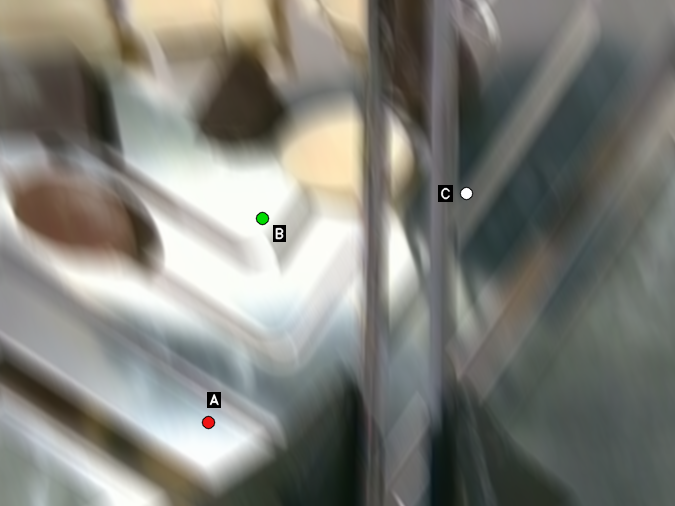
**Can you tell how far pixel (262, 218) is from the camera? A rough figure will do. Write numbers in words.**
Twenty-four centimetres.

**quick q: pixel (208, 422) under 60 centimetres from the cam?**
Yes.

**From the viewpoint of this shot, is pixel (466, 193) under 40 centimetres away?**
Yes.

